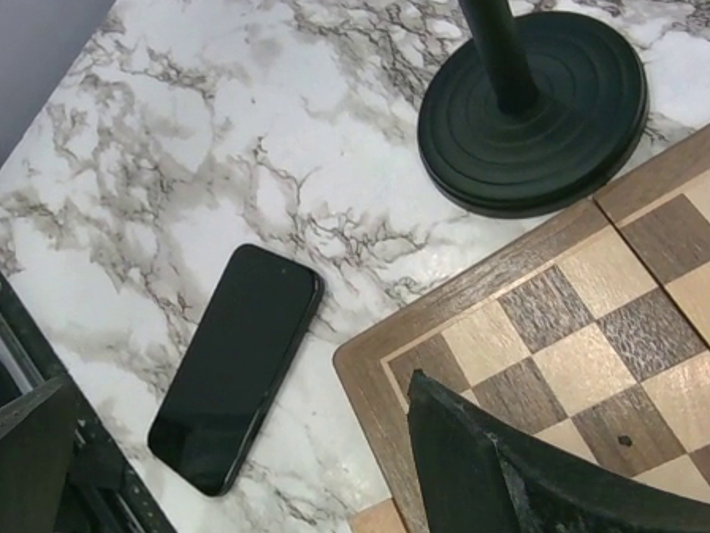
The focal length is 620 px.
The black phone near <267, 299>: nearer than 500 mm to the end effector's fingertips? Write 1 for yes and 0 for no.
1

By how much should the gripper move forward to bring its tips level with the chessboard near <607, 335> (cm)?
7.8

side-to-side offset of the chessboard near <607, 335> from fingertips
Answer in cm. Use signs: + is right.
+15.1

